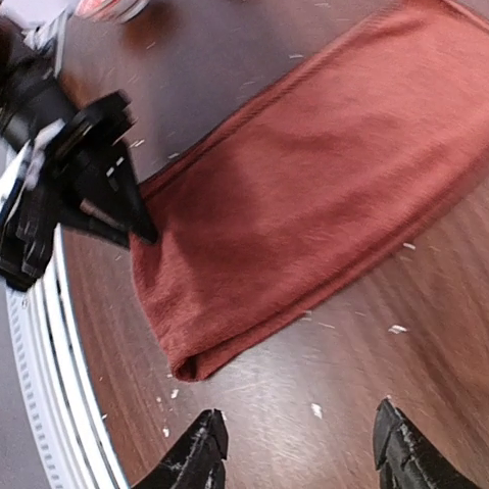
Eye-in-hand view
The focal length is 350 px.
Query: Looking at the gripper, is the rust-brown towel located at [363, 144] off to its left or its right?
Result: right
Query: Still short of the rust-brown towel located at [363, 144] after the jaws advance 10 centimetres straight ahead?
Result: yes
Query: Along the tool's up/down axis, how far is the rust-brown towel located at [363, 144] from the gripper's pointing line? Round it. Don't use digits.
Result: six centimetres up
